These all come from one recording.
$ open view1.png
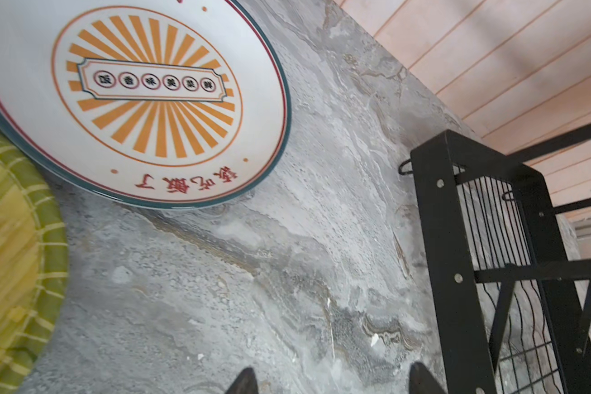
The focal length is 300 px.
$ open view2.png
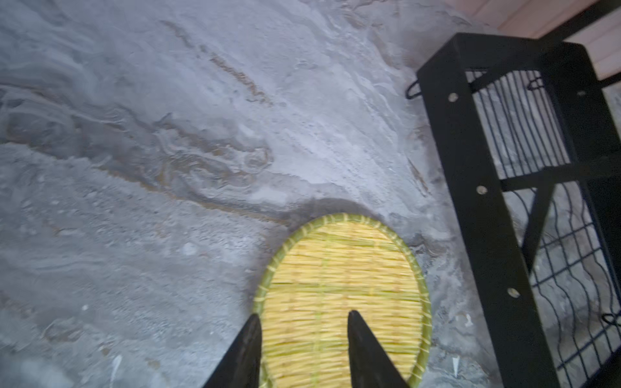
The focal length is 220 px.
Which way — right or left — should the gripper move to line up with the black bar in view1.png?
Right.
